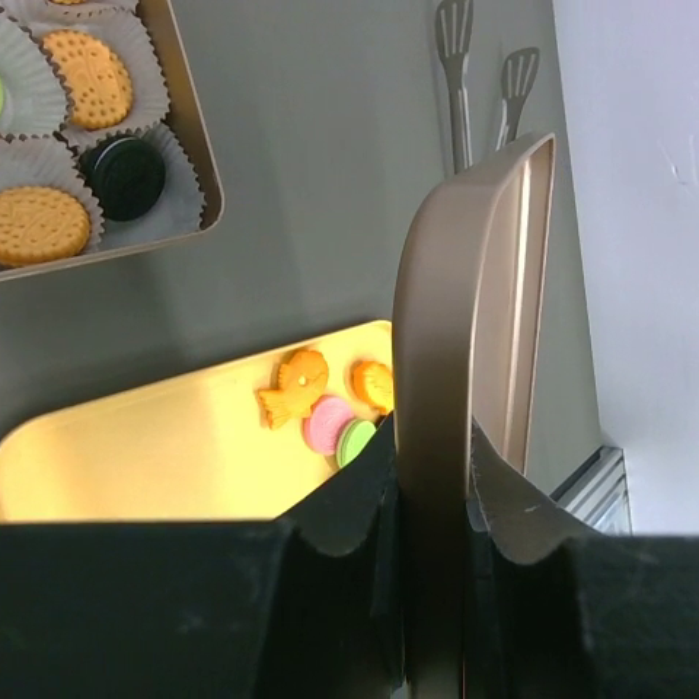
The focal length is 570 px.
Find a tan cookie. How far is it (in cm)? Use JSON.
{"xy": [24, 226], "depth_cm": 26.4}
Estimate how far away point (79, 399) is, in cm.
30.9
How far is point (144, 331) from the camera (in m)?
0.335
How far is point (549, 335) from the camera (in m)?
0.709
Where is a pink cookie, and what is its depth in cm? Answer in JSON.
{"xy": [331, 414], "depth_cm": 43.3}
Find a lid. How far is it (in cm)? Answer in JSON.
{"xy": [471, 273], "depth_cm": 8.7}
